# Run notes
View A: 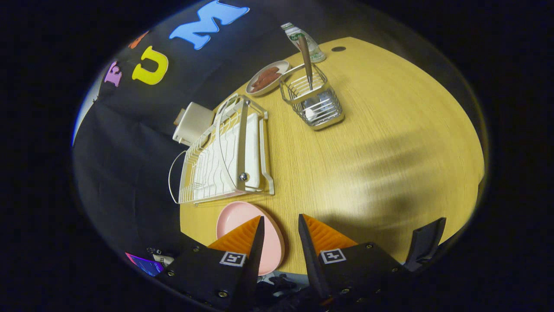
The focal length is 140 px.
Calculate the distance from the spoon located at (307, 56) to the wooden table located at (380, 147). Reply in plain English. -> I'd say 7.8 in.
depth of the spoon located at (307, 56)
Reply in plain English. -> The spoon located at (307, 56) sits about 6.4 in away.
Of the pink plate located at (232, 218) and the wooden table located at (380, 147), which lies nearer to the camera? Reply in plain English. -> Looks like the wooden table.
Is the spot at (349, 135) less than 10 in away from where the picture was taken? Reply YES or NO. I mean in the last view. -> YES
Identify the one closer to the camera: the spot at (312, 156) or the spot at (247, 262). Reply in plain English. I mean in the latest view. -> The spot at (247, 262) is closer.
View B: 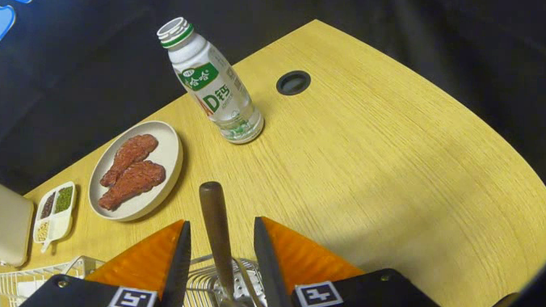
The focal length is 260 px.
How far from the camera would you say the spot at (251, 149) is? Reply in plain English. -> Estimated at 13.6 in.
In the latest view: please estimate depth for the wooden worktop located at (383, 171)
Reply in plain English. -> I'd say 10.2 in.
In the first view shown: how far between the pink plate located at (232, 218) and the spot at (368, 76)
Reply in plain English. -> The distance is about 19.6 in.
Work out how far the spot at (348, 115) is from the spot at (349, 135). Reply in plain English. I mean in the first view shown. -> Around 1.9 in.
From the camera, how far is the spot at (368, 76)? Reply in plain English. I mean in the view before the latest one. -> 8.4 in, roughly.
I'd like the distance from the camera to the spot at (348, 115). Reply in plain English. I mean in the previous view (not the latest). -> Its depth is about 9.0 in.
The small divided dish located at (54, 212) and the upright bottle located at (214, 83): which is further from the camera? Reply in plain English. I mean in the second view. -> Farther: the small divided dish
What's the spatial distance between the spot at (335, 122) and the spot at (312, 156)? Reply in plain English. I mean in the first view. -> Best guess: 3.2 in.
